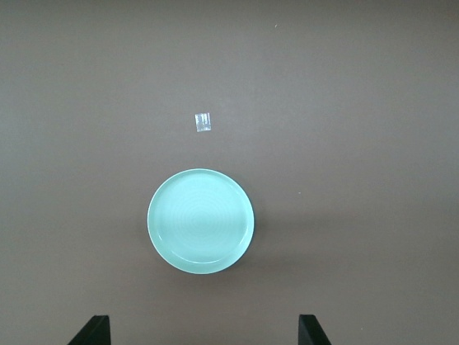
To grab the green plate @ (x=201, y=212), do I steer left or right? Answer in a sentence.
Answer: That's left.
In the wrist-mounted camera's picture, how far above or below the tool's aim does the green plate @ (x=201, y=212) appear (centimetres)? Answer in a sentence.
Answer: Nudge it 0.8 cm up.
Robot self-check: advance 30 cm in gripper direction; still short of the green plate @ (x=201, y=212)?
Answer: yep
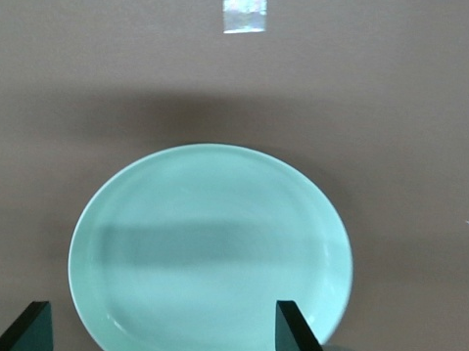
To grab the green plate @ (x=201, y=235), do I steer left or right? Answer in a sentence.
Answer: That's right.
In the wrist-mounted camera's picture, how far above or below the tool's aim does the green plate @ (x=201, y=235) appear (centimetres)? Answer in a sentence.
Answer: Nudge it 0.7 cm up.
Robot self-check: advance 5 cm in gripper direction; still short of the green plate @ (x=201, y=235)?
Answer: yep
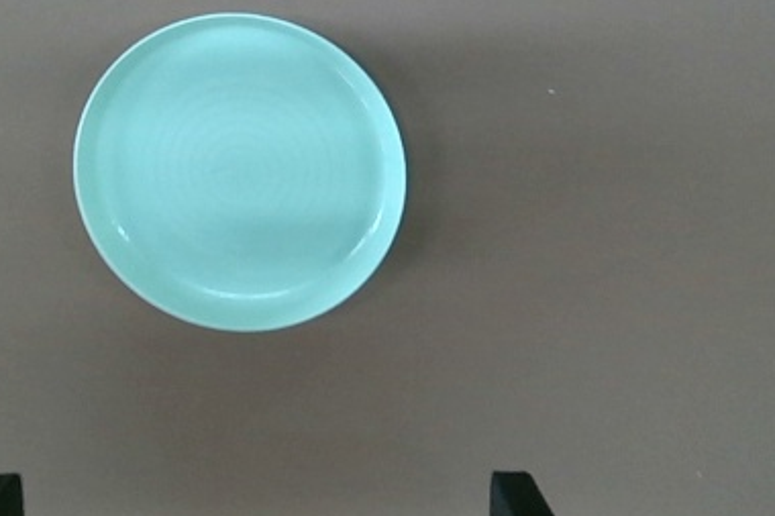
To grab the green plate @ (x=241, y=158), do I steer left or right? Answer in a sentence.
Answer: That's left.
In the wrist-mounted camera's picture, how far above or below the tool's aim does the green plate @ (x=241, y=158) appear (centimetres)? Answer in a sentence.
Answer: Nudge it 5.6 cm up.
Robot self-check: advance 65 cm in gripper direction; still short of the green plate @ (x=241, y=158)?
Answer: nope
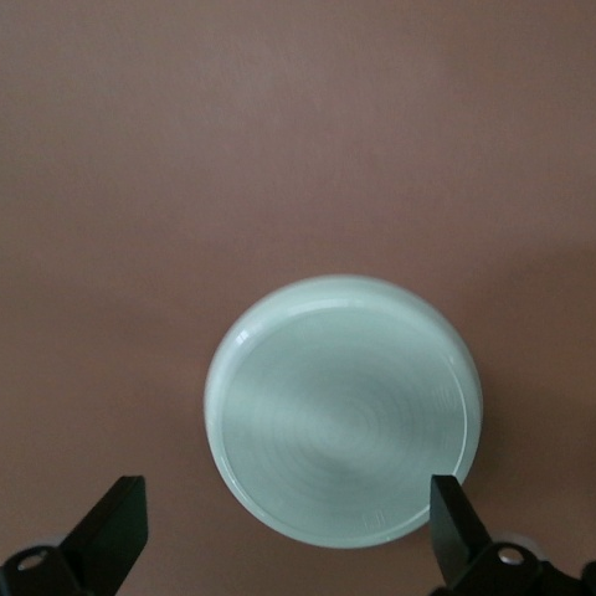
To grab the green plate @ (x=343, y=397), do I steer left or right? Answer in a sentence.
Answer: That's right.
Robot self-check: advance 30 cm in gripper direction; still short of the green plate @ (x=343, y=397)?
Answer: nope
